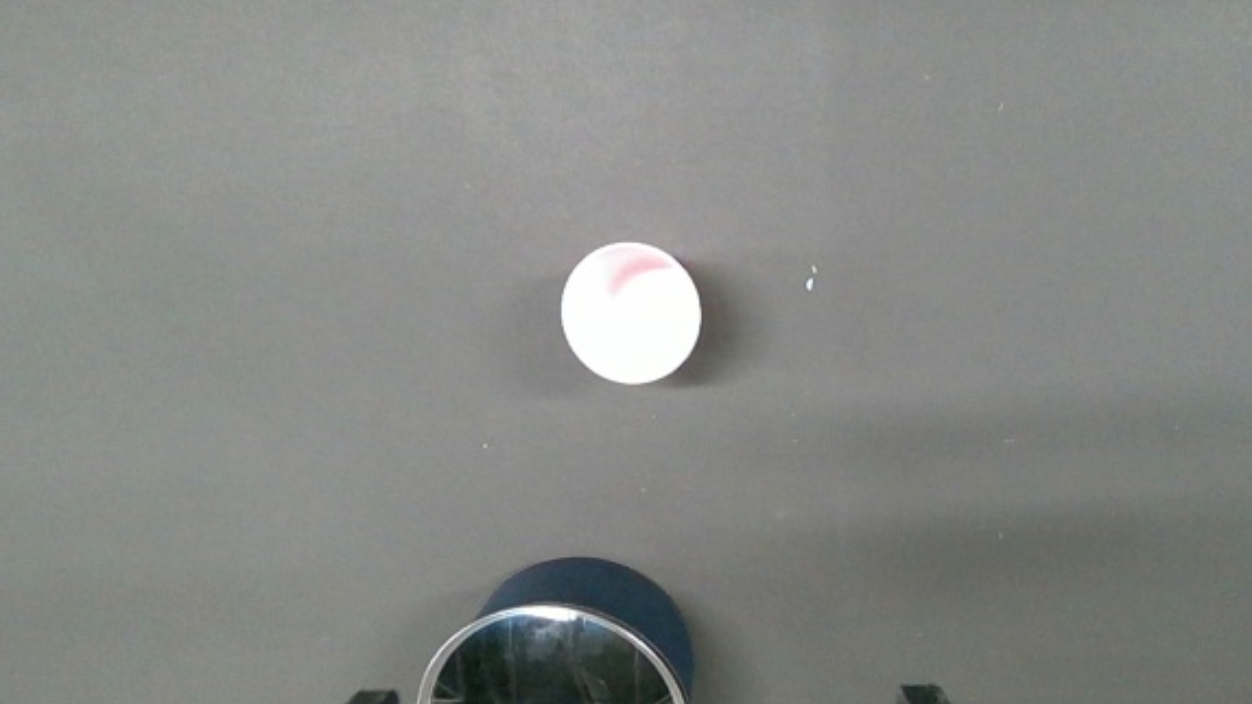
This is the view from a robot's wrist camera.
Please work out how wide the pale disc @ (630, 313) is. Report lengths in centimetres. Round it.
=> around 8cm
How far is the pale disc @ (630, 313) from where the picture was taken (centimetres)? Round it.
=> around 48cm
